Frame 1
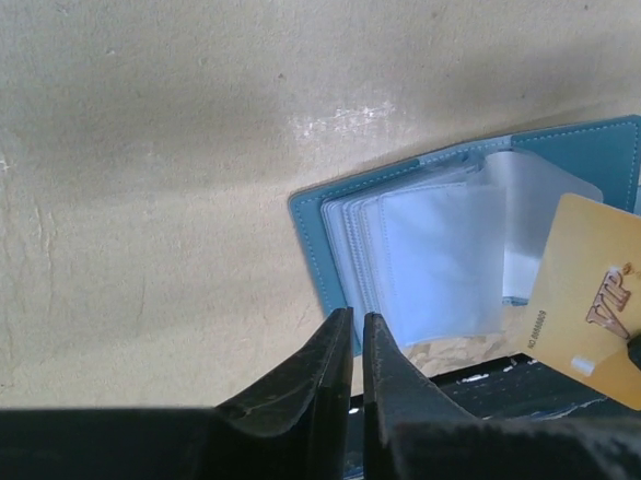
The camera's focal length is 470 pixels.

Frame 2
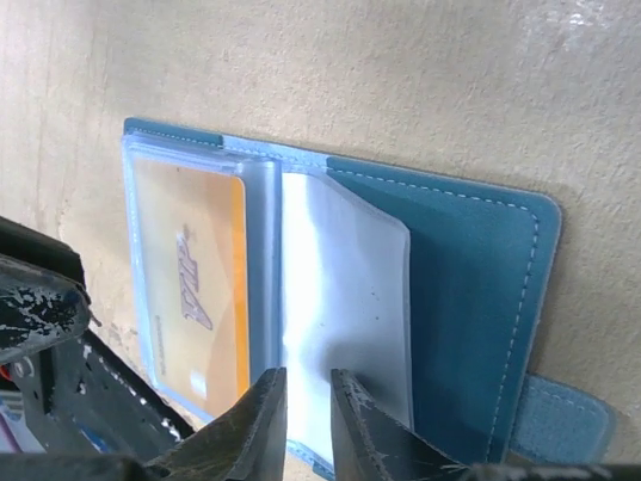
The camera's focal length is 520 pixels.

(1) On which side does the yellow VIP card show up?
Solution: Left.
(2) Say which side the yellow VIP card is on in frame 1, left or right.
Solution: Right.
